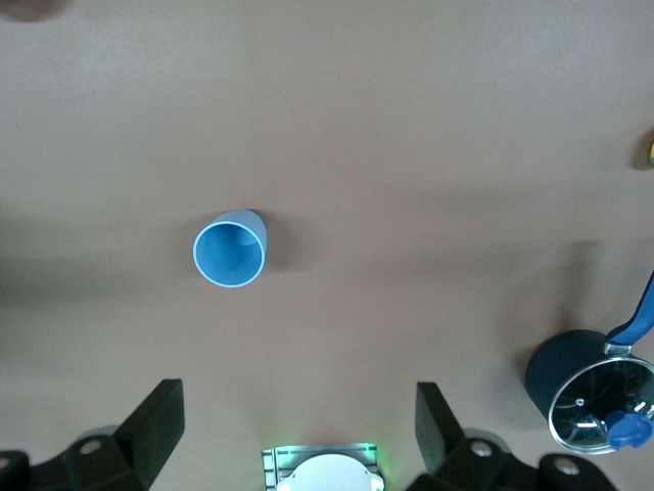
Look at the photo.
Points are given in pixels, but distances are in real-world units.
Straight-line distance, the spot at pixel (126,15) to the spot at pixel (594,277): seventy-one centimetres.
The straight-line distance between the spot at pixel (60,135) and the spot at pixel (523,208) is sixty-one centimetres.
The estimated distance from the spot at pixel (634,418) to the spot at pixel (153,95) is seventy-four centimetres.
